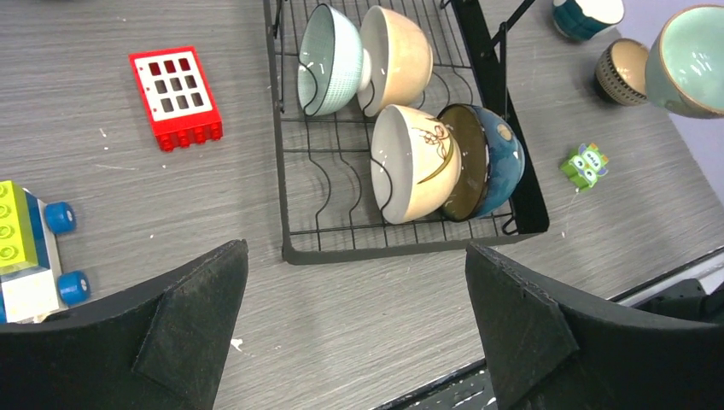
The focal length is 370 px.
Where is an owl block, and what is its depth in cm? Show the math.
Pixel: (584, 168)
Edge pixels: (572, 150), (598, 179)
Size in pixels = √((598 − 572)² + (179 − 150)²) = 39 px
Physical size ≈ 5.3 cm
Depth = focal length × physical size ÷ size in pixels = 370 × 5.3 ÷ 39 = 50.3 cm
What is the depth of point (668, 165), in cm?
60.2
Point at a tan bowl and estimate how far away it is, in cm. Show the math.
Pixel: (621, 61)
Edge pixels: (620, 103), (622, 38)
Size in pixels = √((622 − 620)² + (103 − 38)²) = 65 px
Physical size ≈ 10.6 cm
Depth = focal length × physical size ÷ size in pixels = 370 × 10.6 ÷ 65 = 60.3 cm
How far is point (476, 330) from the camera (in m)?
0.408
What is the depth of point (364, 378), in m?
0.358
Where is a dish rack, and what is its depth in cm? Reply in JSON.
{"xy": [335, 228], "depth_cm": 37.4}
